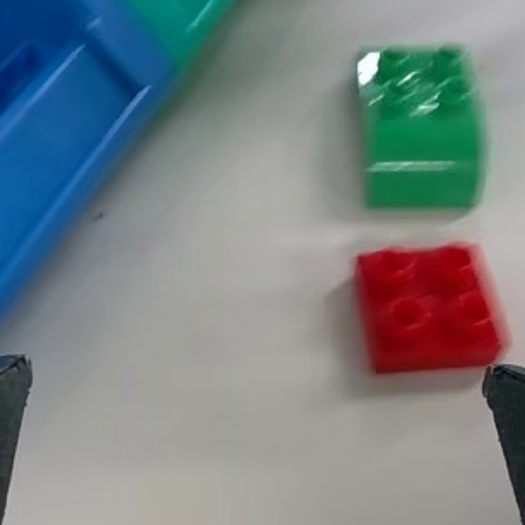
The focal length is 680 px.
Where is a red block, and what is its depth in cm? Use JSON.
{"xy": [430, 313], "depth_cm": 16.3}
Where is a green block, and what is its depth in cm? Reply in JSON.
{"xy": [419, 103], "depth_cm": 19.9}
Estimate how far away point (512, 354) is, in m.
0.17
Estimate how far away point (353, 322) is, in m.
0.18
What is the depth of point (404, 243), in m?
0.19
